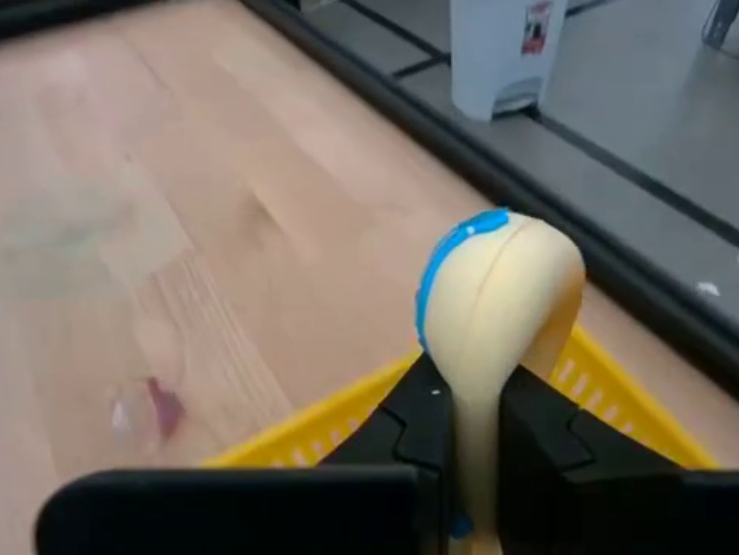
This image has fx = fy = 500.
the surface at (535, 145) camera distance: 1718 millimetres
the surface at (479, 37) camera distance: 1567 millimetres
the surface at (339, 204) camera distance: 313 millimetres
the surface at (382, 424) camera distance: 69 millimetres
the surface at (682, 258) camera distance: 1328 millimetres
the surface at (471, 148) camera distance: 310 millimetres
